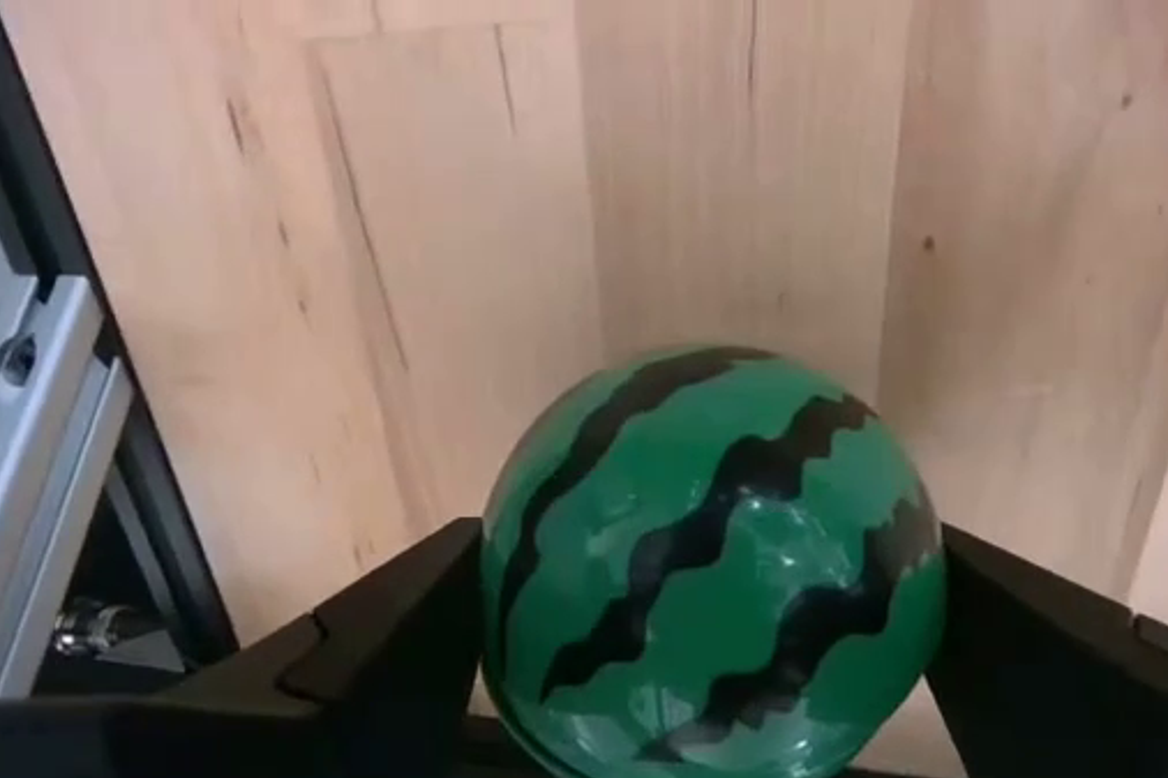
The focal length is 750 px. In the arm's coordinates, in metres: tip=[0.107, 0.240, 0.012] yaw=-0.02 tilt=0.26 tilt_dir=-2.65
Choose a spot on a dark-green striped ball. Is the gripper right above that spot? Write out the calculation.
Dark-green striped ball: pixel (709, 580)
Where the gripper would land: (711, 549)
Gap right in the picture ≈ 0.003 m
Gap up in the picture ≈ 0.017 m (as if seen from straight overhead; perspective puts the point's pixel below the landing spot)
Picture right, in the arm's axes = (cos(yaw), sin(yaw)) = (cos(-0.02), sin(-0.02)) = (1.000, -0.020)
Picture up, in the arm's axes = (-sin(yaw), cos(yaw)) = (0.020, 1.000)
Move = gap right × picture right + gap up × picture up = 0.003 × (1.000, -0.020) + 0.017 × (0.020, 1.000) = (0.003, 0.017) m
Goal = tip + move = (0.107, 0.240) + (0.003, 0.017) = (0.110, 0.257) m
Distance to move = √(0.003² + 0.017²) = 0.017 m
Lined up (within 0.02 m)? 0.017 < 0.02, so yes
